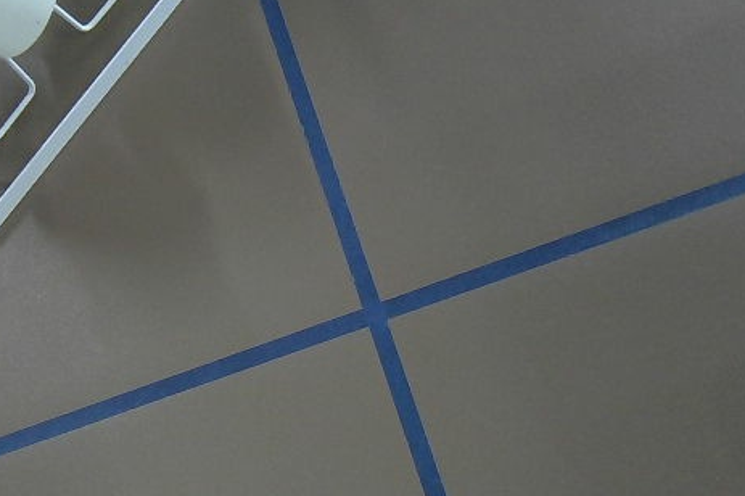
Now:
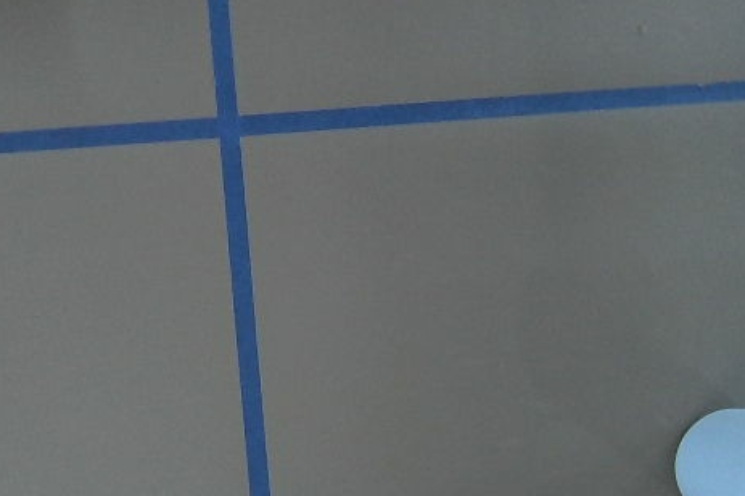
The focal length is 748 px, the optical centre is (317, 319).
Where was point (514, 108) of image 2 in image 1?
[643, 221]
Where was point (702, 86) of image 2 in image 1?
out of view
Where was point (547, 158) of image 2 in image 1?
[695, 258]
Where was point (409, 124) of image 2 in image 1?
[543, 265]
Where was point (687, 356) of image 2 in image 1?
out of view
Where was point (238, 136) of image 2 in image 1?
[386, 319]
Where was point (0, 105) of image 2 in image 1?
[178, 349]
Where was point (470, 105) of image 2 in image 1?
[598, 231]
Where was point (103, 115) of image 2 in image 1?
[264, 334]
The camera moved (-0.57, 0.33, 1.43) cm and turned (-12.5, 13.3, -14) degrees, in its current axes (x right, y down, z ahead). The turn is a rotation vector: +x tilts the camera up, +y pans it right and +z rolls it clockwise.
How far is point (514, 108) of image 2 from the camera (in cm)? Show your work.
In image 1: (643, 221)
Lens distortion: small
With the camera's turn undone = (643, 221) rotated by (12.5, -13.3, 14) degrees = (495, 123)
Shift in x = 495 − 514 = -19 px
Pixels from centre = 495 − 317 = 178 px
Depth = (focal length × move right − pixels from centre × move ahead) / shift = (748 × (-0.57) − 178 × 1.43) / (-19) = (-426.36 − 254.54) / (-19) = -680.9 / (-19) = 35.8 cm
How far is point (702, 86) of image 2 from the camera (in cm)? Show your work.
In image 1: out of view, so can't triangulate
Estimated depth ≈ 37.0 cm
